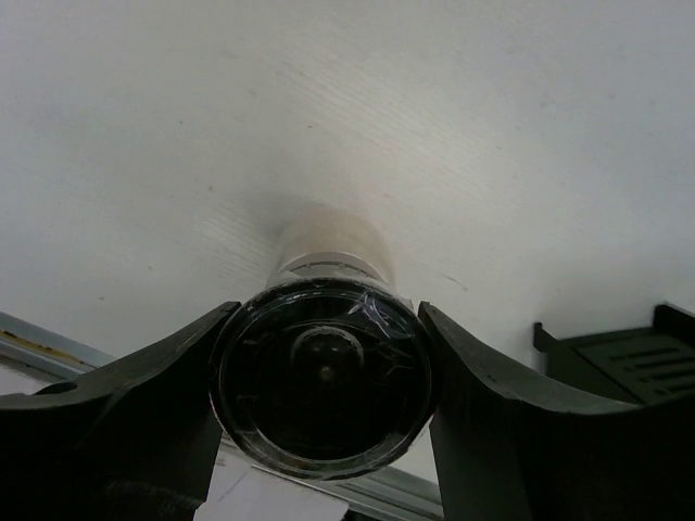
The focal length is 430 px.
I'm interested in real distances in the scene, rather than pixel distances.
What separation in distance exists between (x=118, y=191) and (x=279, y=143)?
0.102m

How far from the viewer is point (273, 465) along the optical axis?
0.380 ft

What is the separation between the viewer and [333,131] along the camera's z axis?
26.2 centimetres

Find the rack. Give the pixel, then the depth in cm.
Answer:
[613,345], 29.7 cm

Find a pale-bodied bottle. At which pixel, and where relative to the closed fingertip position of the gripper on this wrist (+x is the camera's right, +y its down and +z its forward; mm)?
[324,375], offset (0, 12, -38)

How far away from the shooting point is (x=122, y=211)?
26.0cm

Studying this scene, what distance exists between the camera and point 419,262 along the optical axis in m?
0.293

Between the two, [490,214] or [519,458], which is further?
[490,214]

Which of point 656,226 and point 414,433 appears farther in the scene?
point 656,226

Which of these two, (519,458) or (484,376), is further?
(484,376)

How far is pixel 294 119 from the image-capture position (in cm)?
25.7

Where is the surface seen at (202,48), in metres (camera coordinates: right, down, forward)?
(-0.083, -0.124, 0.240)

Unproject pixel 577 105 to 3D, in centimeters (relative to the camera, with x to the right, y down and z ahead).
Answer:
(15.0, -10.6, 27.5)

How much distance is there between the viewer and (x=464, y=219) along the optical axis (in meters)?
0.288

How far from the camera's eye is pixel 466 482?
9.2cm

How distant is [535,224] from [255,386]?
9.81 inches

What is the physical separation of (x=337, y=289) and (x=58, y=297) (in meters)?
0.245

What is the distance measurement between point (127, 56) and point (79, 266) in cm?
13.0

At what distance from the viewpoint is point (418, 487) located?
357 millimetres
